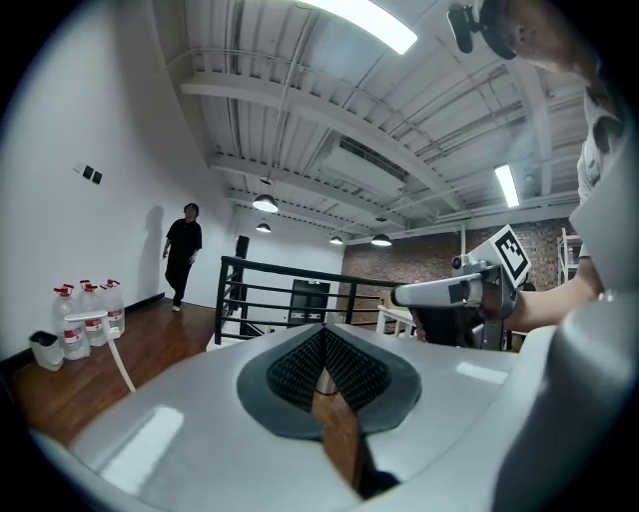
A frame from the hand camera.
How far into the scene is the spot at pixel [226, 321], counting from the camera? Approximately 1.635 m.
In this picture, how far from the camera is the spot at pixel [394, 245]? The camera is 4.878 m from the spot at pixel [394, 245].
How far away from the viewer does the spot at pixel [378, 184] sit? Its depth is about 2.535 m.
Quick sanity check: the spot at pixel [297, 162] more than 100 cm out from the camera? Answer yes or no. yes
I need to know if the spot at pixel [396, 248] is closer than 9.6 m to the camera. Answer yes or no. yes
